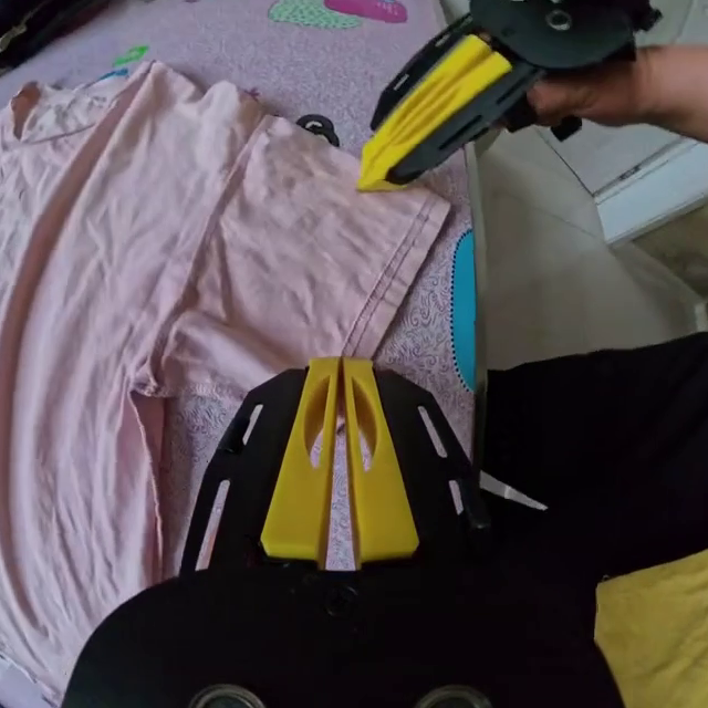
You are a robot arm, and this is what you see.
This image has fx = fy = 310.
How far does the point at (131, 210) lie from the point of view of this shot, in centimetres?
Approximately 15.3 centimetres.
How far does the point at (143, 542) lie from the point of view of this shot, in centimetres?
Approximately 12.9 centimetres.
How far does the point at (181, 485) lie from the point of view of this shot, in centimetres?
Approximately 14.3 centimetres.
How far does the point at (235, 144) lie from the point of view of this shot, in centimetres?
Approximately 17.1 centimetres.
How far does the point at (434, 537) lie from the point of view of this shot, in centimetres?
Approximately 6.2 centimetres.
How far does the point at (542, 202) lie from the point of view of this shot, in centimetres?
Approximately 118.2 centimetres.
